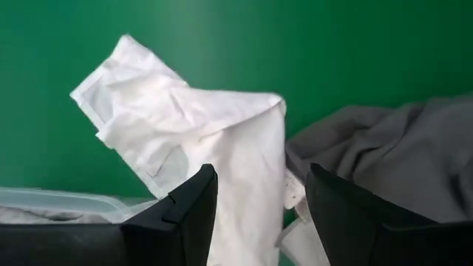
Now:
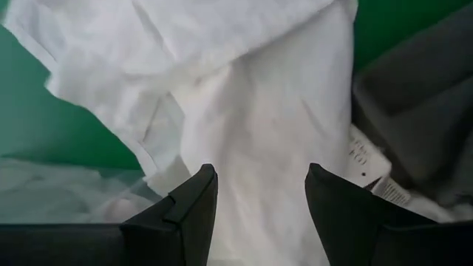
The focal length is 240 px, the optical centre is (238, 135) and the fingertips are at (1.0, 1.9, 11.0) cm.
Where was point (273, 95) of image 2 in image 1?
[244, 149]
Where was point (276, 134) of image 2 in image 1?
[246, 172]
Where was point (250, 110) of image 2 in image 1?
[231, 157]
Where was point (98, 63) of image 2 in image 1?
[138, 123]
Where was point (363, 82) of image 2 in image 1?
[289, 145]
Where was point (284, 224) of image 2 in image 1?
[248, 230]
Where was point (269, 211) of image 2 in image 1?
[239, 220]
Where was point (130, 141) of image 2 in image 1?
[145, 176]
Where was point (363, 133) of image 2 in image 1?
[292, 173]
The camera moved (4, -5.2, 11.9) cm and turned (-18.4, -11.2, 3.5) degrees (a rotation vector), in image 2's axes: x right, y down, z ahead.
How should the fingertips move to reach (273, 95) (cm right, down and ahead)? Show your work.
Same point in image 1: (244, 149)
Lens distortion: small
Corrected for the turn = (244, 149) rotated by (18.4, 11.2, -3.5) degrees = (292, 68)
Disparity in y = 68 - 95 = -27 px
Pixels from centre = 68 - 135 = -67 px
Depth = (focal length · move down - pixels from centre · move ahead) / disparity = (240 · (-5.2) - (-67) · 11.9) / (-27) = (-1248 - (-797.3)) / (-27) = -450.7 / (-27) = 16.7 cm
Right of the camera = (x - centre x) · depth / focal length = (273 - 238) · 16.7 / 240 = 2.4 cm
Down from the camera = (y - centre y) · depth / focal length = (95 - 135) · 16.7 / 240 = -2.8 cm
From the fingertips = (right, down, depth) - fingertips = (2.4, -2.8, 16.7) - (1.0, 1.9, 11.0) = (1.4, -4.7, 5.7) cm
Between the fingers? no
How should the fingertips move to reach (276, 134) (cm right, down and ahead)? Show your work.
Same point in image 1: (246, 172)
Lens distortion: small
Corrected for the turn = (246, 172) rotated by (18.4, 11.2, -3.5) degrees = (294, 92)
Disparity in y = 92 - 134 = -42 px
Pixels from centre = 92 - 135 = -43 px
Depth = (focal length · move down - pixels from centre · move ahead) / disparity = (240 · (-5.2) - (-43) · 11.9) / (-42) = (-1248 - (-511.7)) / (-42) = -736.3 / (-42) = 17.5 cm
Right of the camera = (x - centre x) · depth / focal length = (276 - 238) · 17.5 / 240 = 2.8 cm
Down from the camera = (y - centre y) · depth / focal length = (134 - 135) · 17.5 / 240 = -0.1 cm
From the fingertips = (right, down, depth) - fingertips = (2.8, -0.1, 17.5) - (1.0, 1.9, 11.0) = (1.8, -2.0, 6.5) cm
Between the fingers? no
